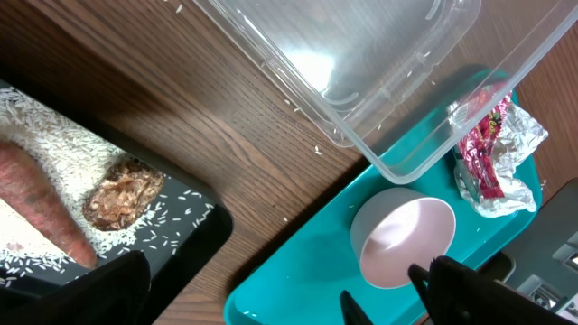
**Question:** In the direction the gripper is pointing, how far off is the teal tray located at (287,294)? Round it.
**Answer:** ~0.18 meters

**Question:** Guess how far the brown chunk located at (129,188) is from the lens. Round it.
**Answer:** ~0.22 meters

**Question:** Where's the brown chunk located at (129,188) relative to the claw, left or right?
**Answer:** left

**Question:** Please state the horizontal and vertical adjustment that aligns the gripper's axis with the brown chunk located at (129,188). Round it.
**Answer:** 0.12 meters left; 0.04 meters down

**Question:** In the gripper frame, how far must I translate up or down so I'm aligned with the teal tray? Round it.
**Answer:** 0.23 meters down

